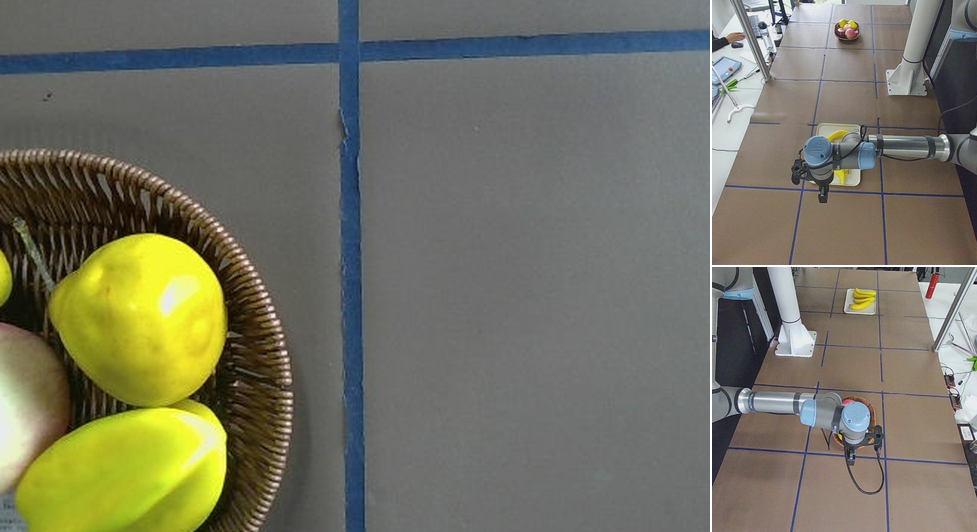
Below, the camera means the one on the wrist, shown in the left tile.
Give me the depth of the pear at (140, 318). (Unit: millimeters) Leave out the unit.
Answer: 279
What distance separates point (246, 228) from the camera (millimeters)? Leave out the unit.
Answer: 357
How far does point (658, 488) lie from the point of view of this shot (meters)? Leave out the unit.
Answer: 0.344
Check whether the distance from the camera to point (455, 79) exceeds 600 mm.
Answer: No.
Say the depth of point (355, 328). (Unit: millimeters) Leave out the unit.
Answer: 354
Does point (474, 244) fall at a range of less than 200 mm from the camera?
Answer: No.
